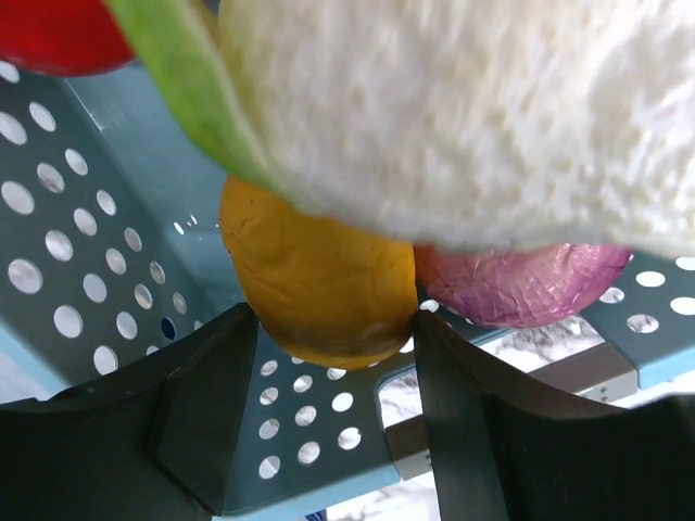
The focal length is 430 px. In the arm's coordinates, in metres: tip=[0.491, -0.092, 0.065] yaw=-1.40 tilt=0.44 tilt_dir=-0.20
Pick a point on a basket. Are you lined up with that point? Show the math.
Basket: pixel (116, 263)
Going straight down, the gripper lands at: (332, 319)
Gap right in the picture ≈ -0.069 m
Gap up in the picture ≈ 0.022 m
Picture right, in the arm's axes = (cos(yaw), sin(yaw)) = (cos(-1.40), sin(-1.40)) = (0.170, -0.985)
Picture up, in the arm's axes = (-sin(yaw), cos(yaw)) = (0.985, 0.170)
Move = gap right · picture right + gap up · picture up = -0.069 · (0.170, -0.985) + 0.022 · (0.985, 0.170) = (0.010, 0.072) m
Target = tip + move = (0.491, -0.092) + (0.010, 0.072) = (0.501, -0.020) m
Length of the move = √(0.010² + 0.072²) = 0.073 m
Lined up (within 0.02 m)? 0.073 ≥ 0.02, so no
